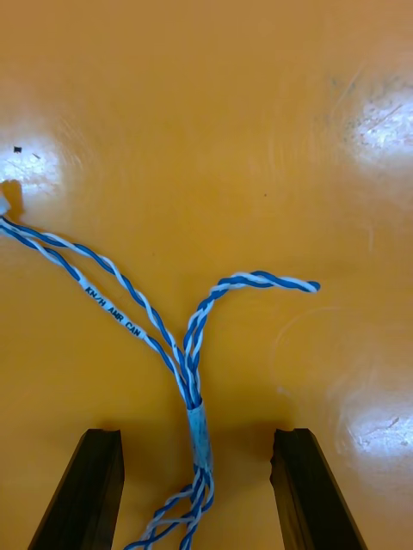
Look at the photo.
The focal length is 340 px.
From where the picture was taken, the surface at (x=84, y=199) is about 9 centimeters away.
From where the picture was taken, the surface at (x=39, y=435) is about 10 centimeters away.
The surface at (x=278, y=368) and the surface at (x=84, y=199) sit about 7 centimeters from each other.
The depth of the surface at (x=84, y=166) is 9 centimeters.
